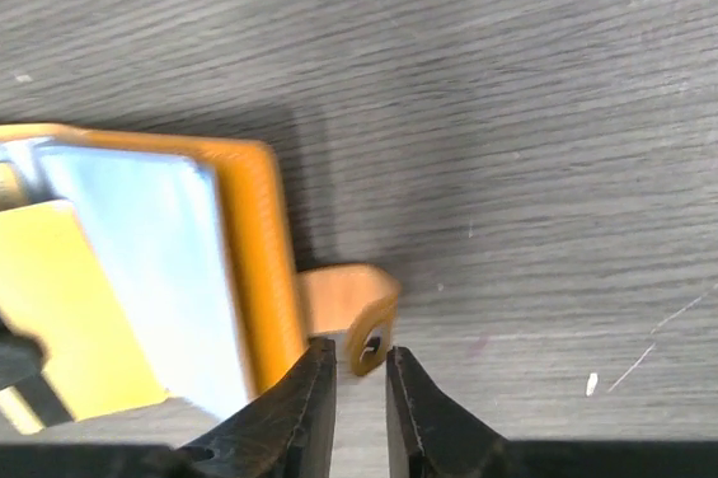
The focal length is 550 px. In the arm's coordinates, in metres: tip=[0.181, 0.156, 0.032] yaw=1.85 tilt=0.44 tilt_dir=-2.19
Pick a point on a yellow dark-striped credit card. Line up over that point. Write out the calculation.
Yellow dark-striped credit card: pixel (1, 268)
Spot straight below the gripper: (359, 357)
Offset right in the image ≈ -0.103 m
Offset up in the image ≈ 0.017 m
Image right, in the arm's axes = (cos(yaw), sin(yaw)) = (cos(1.85), sin(1.85)) = (-0.276, 0.961)
Image up, in the arm's axes = (-sin(yaw), cos(yaw)) = (-0.961, -0.276)
Move = offset right · image right + offset up · image up = -0.103 · (-0.276, 0.961) + 0.017 · (-0.961, -0.276) = (0.012, -0.104) m
New position = tip + move = (0.181, 0.156) + (0.012, -0.104) = (0.193, 0.052) m
Distance to move = √(0.012² + (-0.104)²) = 0.105 m
Already lined up (within 0.02 m)? 0.105 ≥ 0.02, so no
